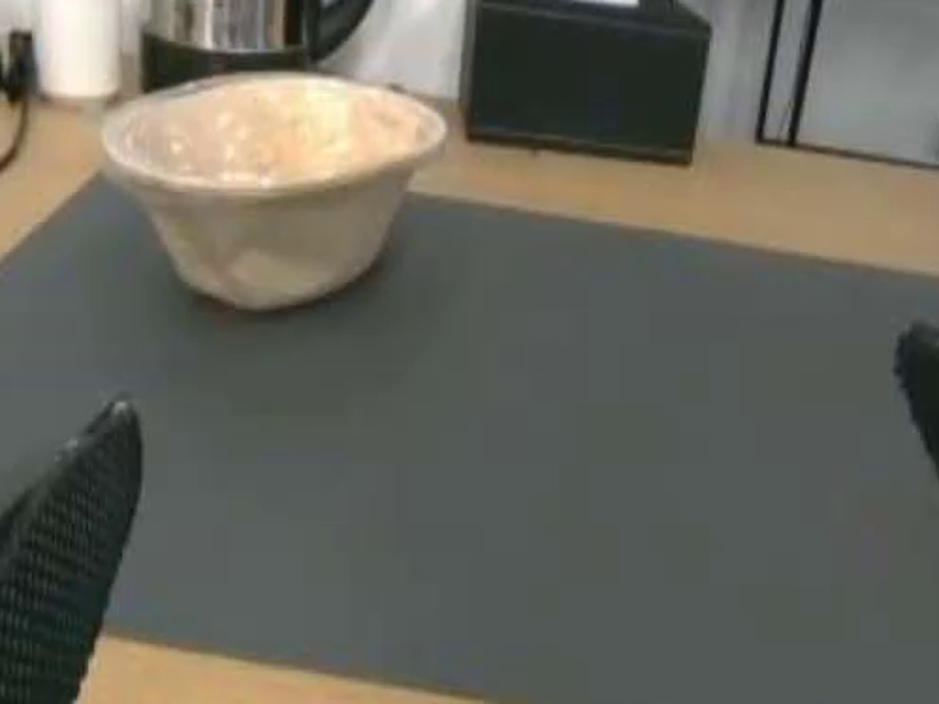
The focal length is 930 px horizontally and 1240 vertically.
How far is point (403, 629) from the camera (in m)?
0.311
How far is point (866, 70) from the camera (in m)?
2.854
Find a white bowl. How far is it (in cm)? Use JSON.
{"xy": [285, 215], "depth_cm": 44.6}
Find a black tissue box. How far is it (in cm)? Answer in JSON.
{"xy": [599, 78], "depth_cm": 77.2}
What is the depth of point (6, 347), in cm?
42.9
